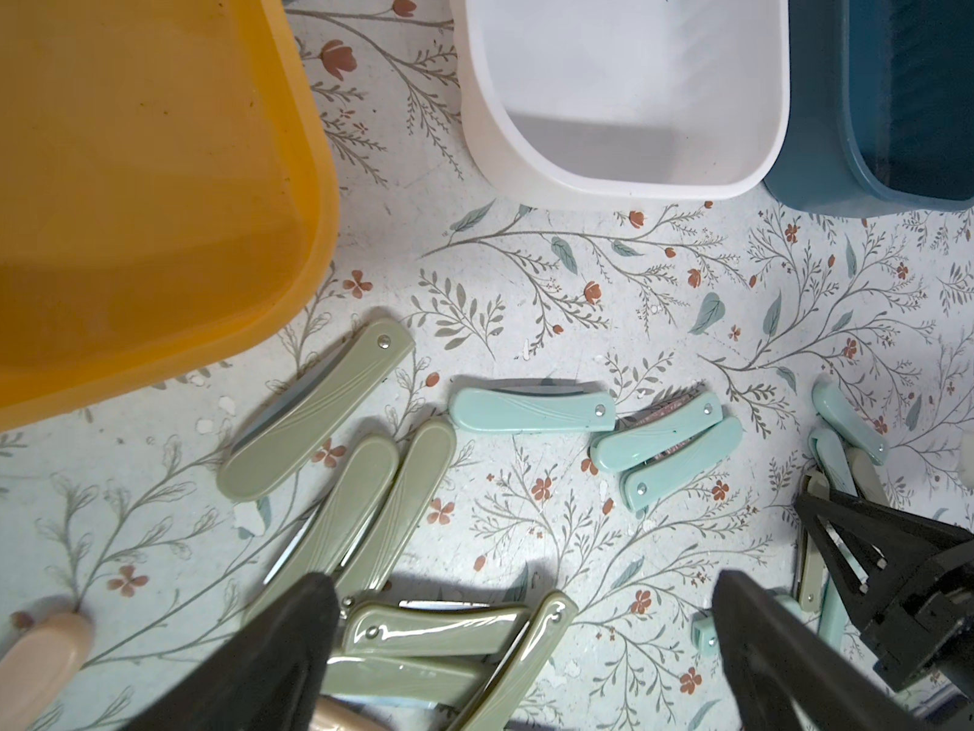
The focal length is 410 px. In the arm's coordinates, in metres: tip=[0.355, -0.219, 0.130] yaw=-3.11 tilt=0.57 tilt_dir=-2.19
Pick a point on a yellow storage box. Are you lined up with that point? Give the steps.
Yellow storage box: at (136, 189)
Going straight down, the gripper lands at: (450, 464)
Offset right in the picture ≈ -0.122 m
Offset up in the picture ≈ 0.116 m
Picture right, in the arm's axes = (cos(yaw), sin(yaw)) = (cos(-3.11), sin(-3.11)) = (-1.000, -0.032)
Picture up, in the arm's axes = (-sin(yaw), cos(yaw)) = (0.032, -1.000)
Move = offset right × picture right + offset up × picture up = -0.122 × (-1.000, -0.032) + 0.116 × (0.032, -1.000) = (0.126, -0.112) m
Goal = tip + move = (0.355, -0.219) + (0.126, -0.112) = (0.481, -0.331) m
Distance to move = √(0.126² + (-0.112)²) = 0.169 m
Lined up (within 0.02 m)? 0.169 ≥ 0.02, so no
